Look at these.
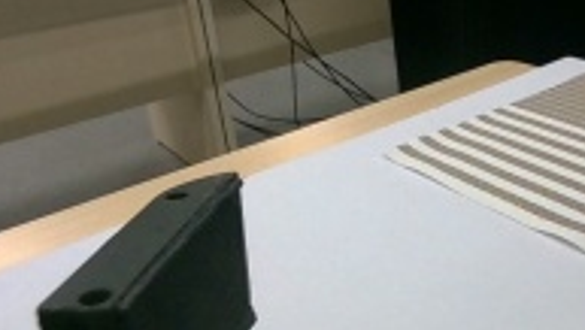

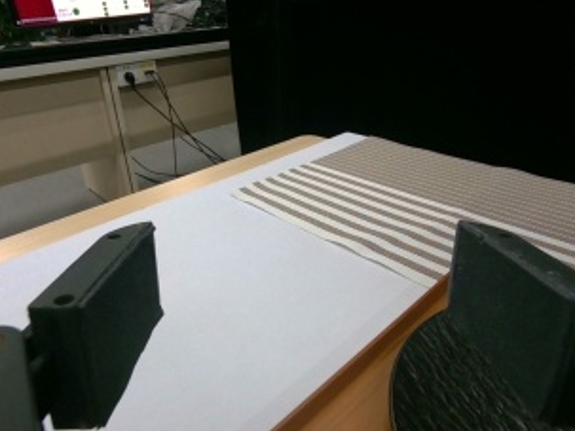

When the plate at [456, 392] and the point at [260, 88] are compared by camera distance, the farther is the point at [260, 88].
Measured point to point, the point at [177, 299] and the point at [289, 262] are 4.3 in apart.
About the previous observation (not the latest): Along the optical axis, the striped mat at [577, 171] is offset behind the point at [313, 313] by 3.9 in.
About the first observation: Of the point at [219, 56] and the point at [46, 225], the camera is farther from the point at [219, 56].
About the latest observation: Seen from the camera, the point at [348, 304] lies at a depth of 13.2 in.
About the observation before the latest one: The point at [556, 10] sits 40.2 in from the camera.
